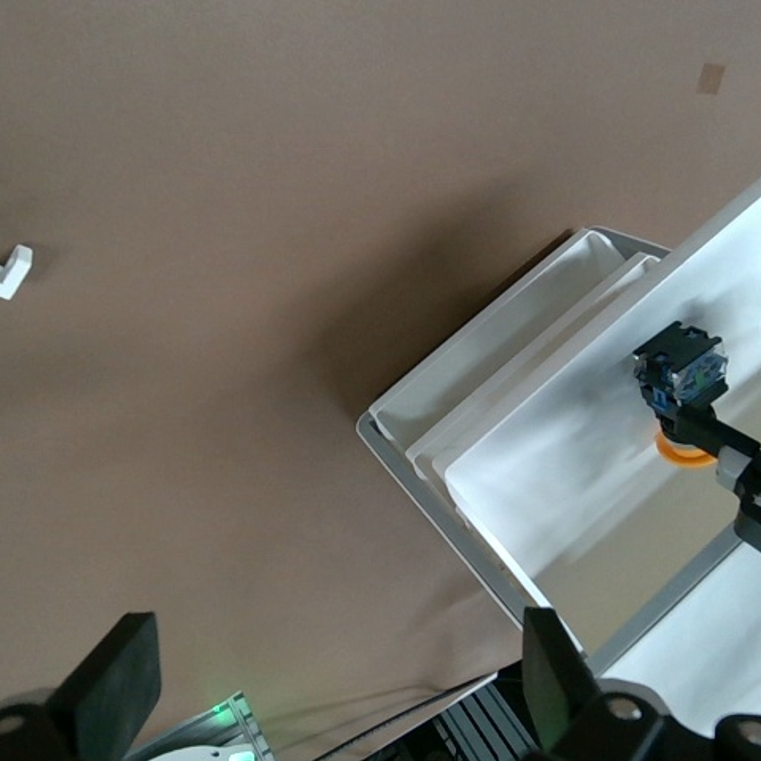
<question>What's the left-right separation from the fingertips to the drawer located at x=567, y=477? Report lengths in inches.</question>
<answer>right: 4.6 in</answer>
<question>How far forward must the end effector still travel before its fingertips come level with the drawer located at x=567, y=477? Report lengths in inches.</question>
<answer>approx. 7.6 in</answer>
